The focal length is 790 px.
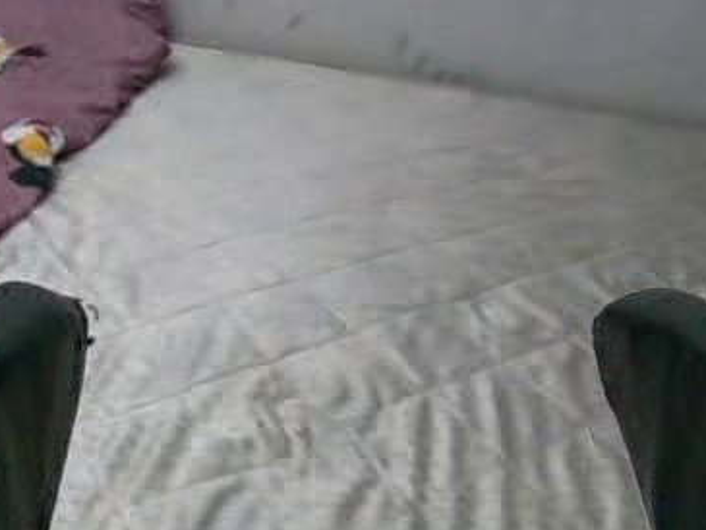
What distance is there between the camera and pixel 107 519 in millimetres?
542

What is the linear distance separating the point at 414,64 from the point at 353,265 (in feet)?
2.097

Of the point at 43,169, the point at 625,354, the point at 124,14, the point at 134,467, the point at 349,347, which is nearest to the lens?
the point at 625,354

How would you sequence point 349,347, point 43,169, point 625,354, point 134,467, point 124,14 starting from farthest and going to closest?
point 124,14, point 43,169, point 349,347, point 134,467, point 625,354

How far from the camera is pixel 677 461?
90mm

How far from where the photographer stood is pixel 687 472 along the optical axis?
0.087 metres

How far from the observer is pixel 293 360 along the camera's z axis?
713 mm

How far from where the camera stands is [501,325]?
80.6 cm

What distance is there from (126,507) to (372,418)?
21.5cm

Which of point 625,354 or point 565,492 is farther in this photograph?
point 565,492

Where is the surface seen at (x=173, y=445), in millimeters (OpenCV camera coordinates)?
(-142, 142, 607)

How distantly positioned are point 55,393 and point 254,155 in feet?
3.223

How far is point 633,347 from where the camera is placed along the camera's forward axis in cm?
9.9

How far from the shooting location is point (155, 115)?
1.118m

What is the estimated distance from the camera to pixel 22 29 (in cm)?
117.5

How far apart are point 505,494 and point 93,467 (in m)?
0.315

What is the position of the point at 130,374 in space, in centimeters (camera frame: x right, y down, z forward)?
(-19.3, 9.5, 66.7)

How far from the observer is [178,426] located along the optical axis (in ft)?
2.047

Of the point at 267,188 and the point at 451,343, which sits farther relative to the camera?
the point at 267,188

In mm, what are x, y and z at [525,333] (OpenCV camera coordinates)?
(168, 68, 799)

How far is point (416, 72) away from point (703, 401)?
1.353 metres

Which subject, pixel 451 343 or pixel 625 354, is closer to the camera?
pixel 625 354

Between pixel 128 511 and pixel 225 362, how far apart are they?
0.583 feet
